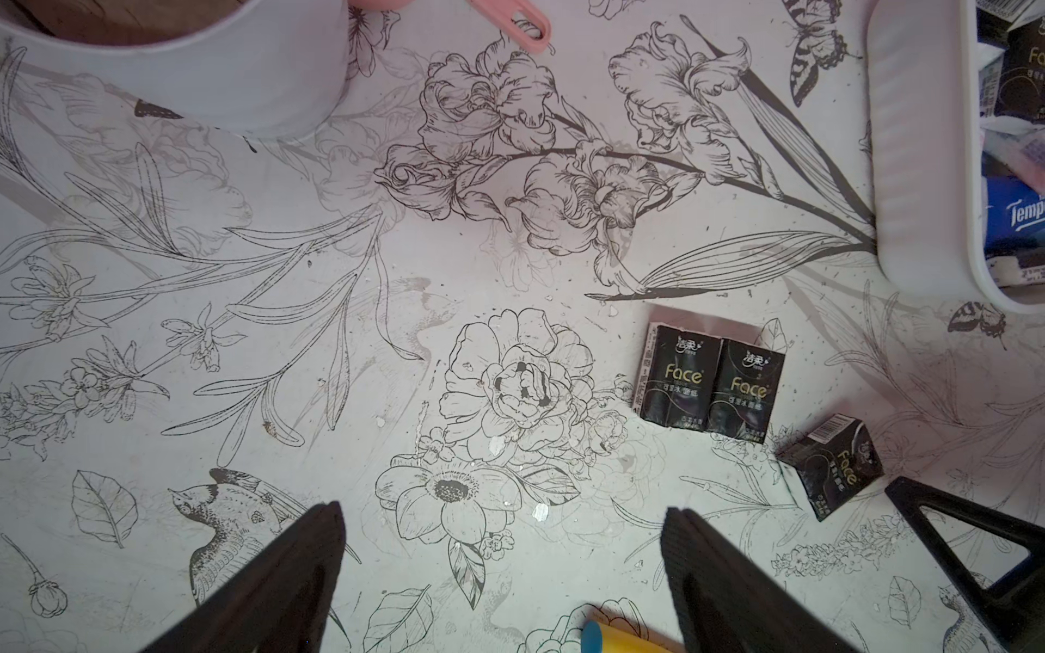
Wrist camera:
- How far should the jaws open to grab the black packet at (680, 355)? In centimetres, please.
- Roughly 4.9 centimetres
